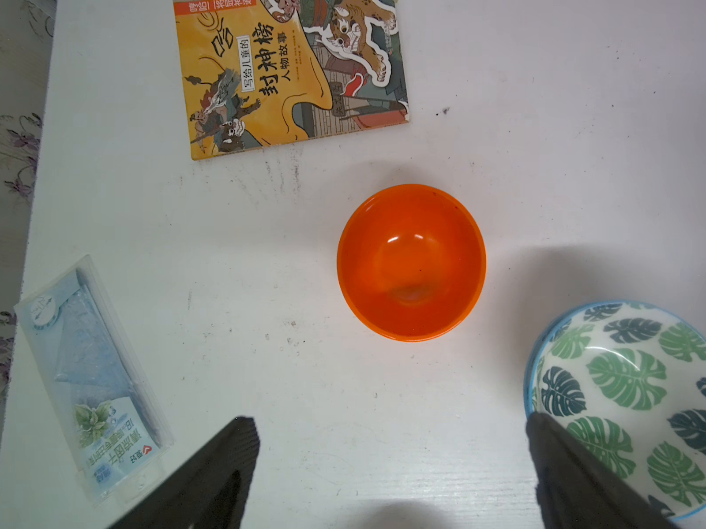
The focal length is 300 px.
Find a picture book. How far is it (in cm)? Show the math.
Location: (295, 73)
Opposite edges: (182, 81), (402, 55)
Apparent size = sqrt((402 - 182)**2 + (81 - 55)**2) = 222 px
Physical size ~ 23.2 cm
Depth = focal length * physical size / apparent size = 300 * 23.2 / 222 = 31.4 cm
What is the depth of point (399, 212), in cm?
24.8
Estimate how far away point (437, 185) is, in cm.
28.7
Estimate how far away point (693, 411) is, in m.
0.196
